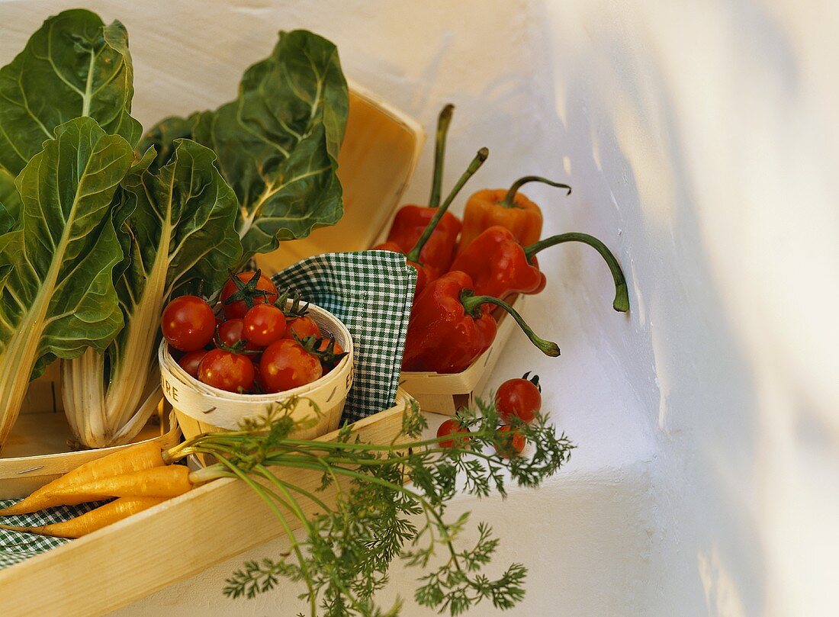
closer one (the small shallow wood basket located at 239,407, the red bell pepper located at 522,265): small shallow wood basket
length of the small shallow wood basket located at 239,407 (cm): 10
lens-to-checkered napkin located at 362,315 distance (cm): 77
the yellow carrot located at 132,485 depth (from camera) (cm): 70
